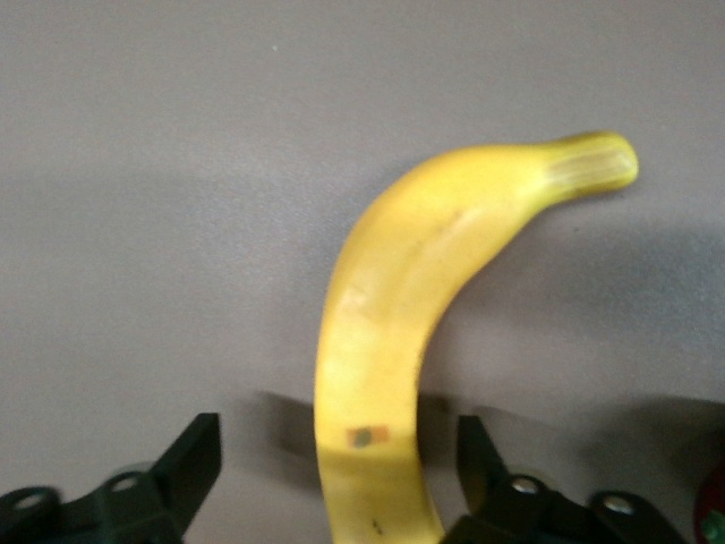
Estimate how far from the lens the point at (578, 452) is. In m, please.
~0.147 m.

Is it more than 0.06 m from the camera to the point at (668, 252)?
Yes.

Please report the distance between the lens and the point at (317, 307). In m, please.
~0.165 m.

